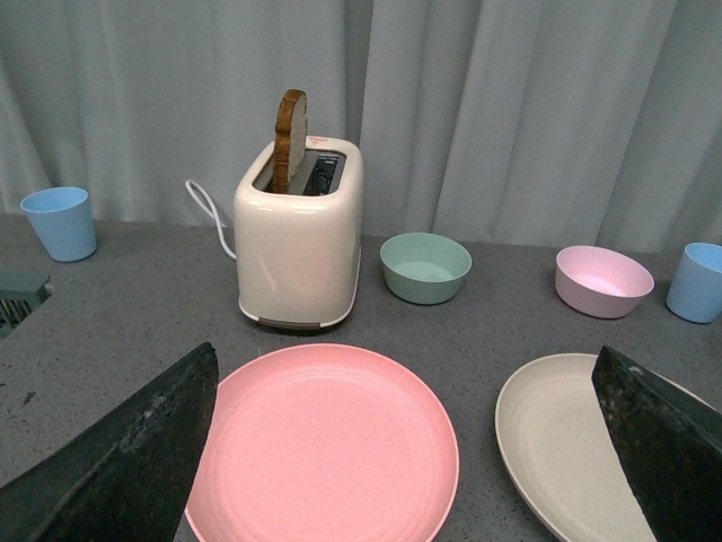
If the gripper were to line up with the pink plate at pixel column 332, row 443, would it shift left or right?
Left.
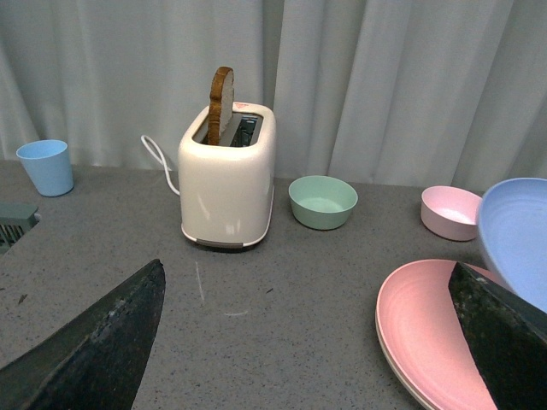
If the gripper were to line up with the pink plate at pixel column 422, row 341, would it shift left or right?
Right.
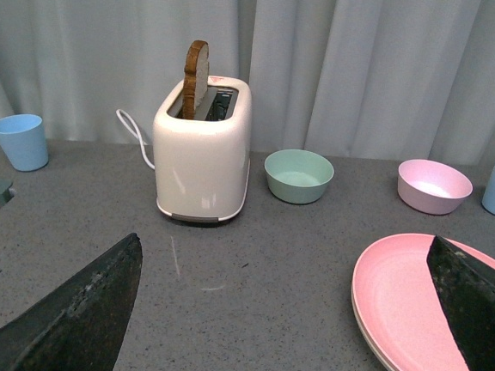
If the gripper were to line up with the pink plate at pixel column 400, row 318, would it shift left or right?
Right.
